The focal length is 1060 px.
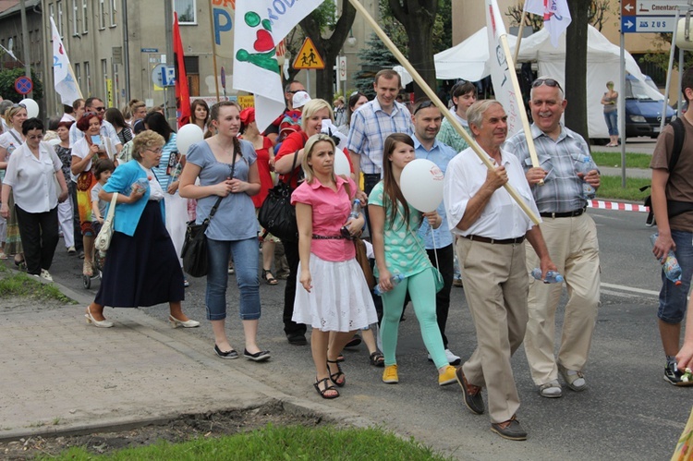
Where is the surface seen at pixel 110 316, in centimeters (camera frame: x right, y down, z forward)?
(-215, 78, 967)

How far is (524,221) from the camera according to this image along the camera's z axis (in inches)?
238

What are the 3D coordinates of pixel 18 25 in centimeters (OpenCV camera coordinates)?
(-2441, -1524, 7888)

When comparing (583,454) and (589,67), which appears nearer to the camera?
(583,454)

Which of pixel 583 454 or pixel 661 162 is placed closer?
pixel 583 454

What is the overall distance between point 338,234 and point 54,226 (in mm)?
6274

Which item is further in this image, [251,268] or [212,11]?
[212,11]

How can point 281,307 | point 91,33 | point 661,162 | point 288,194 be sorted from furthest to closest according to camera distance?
point 91,33
point 281,307
point 288,194
point 661,162

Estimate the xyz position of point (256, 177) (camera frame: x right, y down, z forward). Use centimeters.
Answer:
(-69, -40, 810)

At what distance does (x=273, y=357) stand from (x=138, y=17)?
48057mm

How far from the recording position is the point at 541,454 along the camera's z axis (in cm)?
552

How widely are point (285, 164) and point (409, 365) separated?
180 centimetres

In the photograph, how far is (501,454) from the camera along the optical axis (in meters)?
5.50

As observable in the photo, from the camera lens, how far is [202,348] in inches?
324

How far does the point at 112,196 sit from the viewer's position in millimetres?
9125

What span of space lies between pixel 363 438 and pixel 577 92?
17.6m

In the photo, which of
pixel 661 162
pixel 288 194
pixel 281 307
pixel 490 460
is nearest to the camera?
pixel 490 460

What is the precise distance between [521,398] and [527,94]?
92.7 ft

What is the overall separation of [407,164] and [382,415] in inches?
63.9

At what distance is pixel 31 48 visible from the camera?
247ft

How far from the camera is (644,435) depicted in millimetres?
5777

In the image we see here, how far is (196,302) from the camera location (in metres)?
10.5

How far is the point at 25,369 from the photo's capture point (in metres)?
7.35
